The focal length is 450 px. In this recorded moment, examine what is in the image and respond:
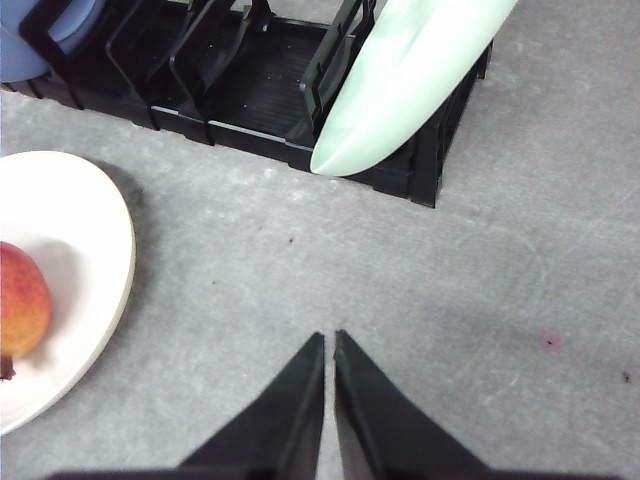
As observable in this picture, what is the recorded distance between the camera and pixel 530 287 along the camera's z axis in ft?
0.827

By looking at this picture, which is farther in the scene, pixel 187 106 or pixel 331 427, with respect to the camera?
pixel 187 106

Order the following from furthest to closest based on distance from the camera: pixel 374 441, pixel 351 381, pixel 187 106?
pixel 187 106 → pixel 351 381 → pixel 374 441

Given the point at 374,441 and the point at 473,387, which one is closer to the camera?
the point at 374,441

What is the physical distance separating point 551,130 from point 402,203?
106 mm

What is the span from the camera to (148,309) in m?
0.290

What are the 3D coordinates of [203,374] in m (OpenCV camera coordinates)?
(-0.073, 0.079, 0.266)

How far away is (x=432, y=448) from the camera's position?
7.2cm

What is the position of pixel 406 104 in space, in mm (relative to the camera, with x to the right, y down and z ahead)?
(29, -50, 168)

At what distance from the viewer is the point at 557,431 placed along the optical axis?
22.2 centimetres

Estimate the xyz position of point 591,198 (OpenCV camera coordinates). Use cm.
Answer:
(15.4, -2.4, 26.7)

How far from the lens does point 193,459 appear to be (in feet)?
0.229

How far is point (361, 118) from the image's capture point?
0.176 m

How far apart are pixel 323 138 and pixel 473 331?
144 millimetres

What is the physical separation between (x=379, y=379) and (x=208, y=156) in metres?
0.272

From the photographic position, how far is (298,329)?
0.266m

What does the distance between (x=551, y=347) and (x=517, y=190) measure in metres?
0.095

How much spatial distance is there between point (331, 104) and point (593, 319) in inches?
7.79

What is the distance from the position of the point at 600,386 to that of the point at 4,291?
1.051 feet

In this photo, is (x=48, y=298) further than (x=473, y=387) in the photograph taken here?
Yes

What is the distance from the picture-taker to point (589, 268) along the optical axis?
0.251 m

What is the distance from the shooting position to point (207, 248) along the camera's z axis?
30.1 centimetres

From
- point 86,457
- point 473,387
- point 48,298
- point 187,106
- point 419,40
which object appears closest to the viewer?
point 419,40
